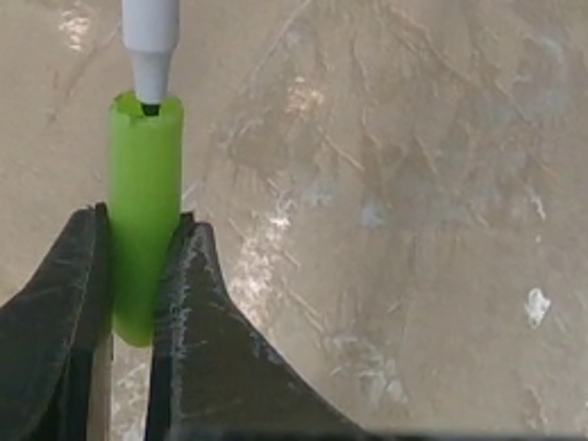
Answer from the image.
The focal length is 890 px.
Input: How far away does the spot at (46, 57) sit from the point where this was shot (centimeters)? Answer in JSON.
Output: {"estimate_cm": 30.7}
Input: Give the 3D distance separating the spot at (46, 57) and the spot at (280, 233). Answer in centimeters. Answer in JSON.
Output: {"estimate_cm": 10.7}
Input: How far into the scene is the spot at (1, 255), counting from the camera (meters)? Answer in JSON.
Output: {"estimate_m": 0.286}
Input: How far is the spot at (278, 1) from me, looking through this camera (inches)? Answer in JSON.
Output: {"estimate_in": 12.1}
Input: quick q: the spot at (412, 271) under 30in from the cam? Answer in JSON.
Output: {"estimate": true}
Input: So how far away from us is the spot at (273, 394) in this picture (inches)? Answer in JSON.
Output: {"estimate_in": 3.3}
